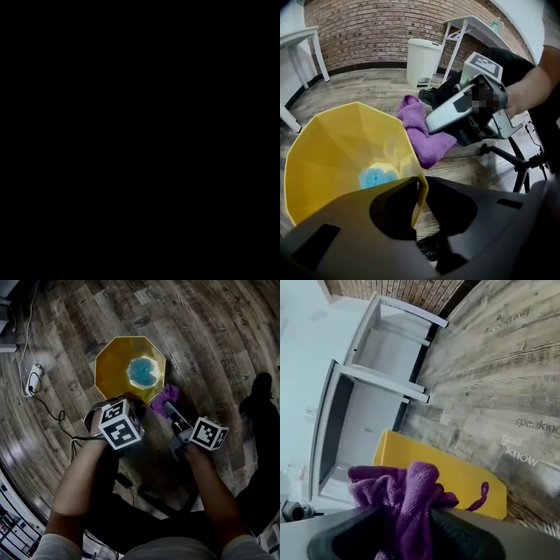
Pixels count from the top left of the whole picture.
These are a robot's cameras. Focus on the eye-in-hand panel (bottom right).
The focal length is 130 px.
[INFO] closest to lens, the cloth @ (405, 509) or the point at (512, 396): the cloth @ (405, 509)
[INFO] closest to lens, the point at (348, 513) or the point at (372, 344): the point at (348, 513)
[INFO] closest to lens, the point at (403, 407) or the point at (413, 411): the point at (413, 411)
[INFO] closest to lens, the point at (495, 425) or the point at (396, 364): the point at (495, 425)
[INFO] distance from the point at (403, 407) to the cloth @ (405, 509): 164 centimeters
